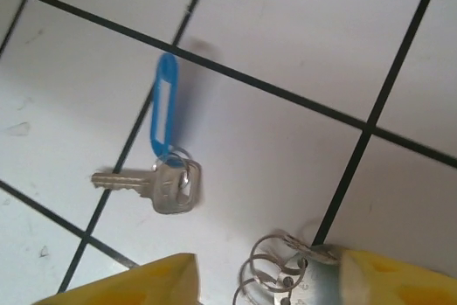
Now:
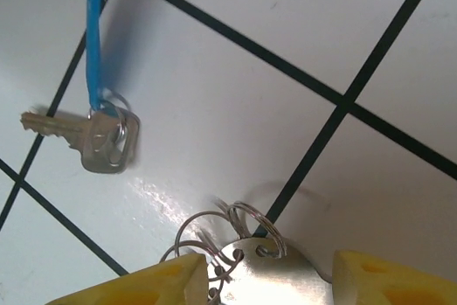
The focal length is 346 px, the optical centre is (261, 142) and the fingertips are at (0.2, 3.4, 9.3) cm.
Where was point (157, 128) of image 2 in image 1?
[216, 171]
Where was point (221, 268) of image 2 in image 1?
[289, 279]
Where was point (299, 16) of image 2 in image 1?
[321, 69]
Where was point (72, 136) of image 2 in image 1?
[142, 187]
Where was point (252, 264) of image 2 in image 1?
[315, 270]
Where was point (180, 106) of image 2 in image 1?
[235, 150]
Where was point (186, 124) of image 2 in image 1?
[242, 164]
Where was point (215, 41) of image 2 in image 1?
[258, 95]
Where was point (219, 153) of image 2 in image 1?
[273, 185]
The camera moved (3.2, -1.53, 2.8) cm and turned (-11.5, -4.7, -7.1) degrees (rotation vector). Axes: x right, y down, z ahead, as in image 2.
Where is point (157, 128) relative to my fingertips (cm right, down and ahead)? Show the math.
In image 1: (216, 171)
Lens distortion: small
With the camera's turn undone = (216, 171) rotated by (11.5, 4.7, 7.1) degrees = (246, 97)
Shift in x = 246 - 157 = 89 px
Pixels from centre = 246 - 261 = -15 px
Depth = (focal length * move right - pixels from centre * move ahead) / shift = (346 * 3.2 - (-15) * 2.8) / 89 = (1107.2 - (-42)) / 89 = 1149.2 / 89 = 12.9 cm
Right of the camera = (x - centre x) * depth / focal length = (157 - 261) * 12.9 / 346 = -3.9 cm
Down from the camera = (y - centre y) * depth / focal length = (128 - 142) * 12.9 / 346 = -0.5 cm
Offset = (right, down, depth) - fingertips = (-3.9, -0.5, 12.9) - (0.2, 3.4, 9.3) = (-4.1, -3.9, 3.6) cm
Would closing now pinch that exact spot? no
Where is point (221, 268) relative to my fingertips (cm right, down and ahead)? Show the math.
In image 1: (289, 279)
Lens distortion: small
With the camera's turn undone = (289, 279) rotated by (11.5, 4.7, 7.1) degrees = (303, 208)
Shift in x = 303 - 221 = 82 px
Pixels from centre = 303 - 261 = 42 px
Depth = (focal length * move right - pixels from centre * move ahead) / shift = (346 * 3.2 - 42 * 2.8) / 82 = (1107.2 - 117.6) / 82 = 989.6 / 82 = 12.1 cm
Right of the camera = (x - centre x) * depth / focal length = (221 - 261) * 12.1 / 346 = -1.4 cm
Down from the camera = (y - centre y) * depth / focal length = (268 - 142) * 12.1 / 346 = 4.4 cm
Offset = (right, down, depth) - fingertips = (-1.4, 4.4, 12.1) - (0.2, 3.4, 9.3) = (-1.6, 1.0, 2.8) cm
Would closing now pinch that exact spot? no
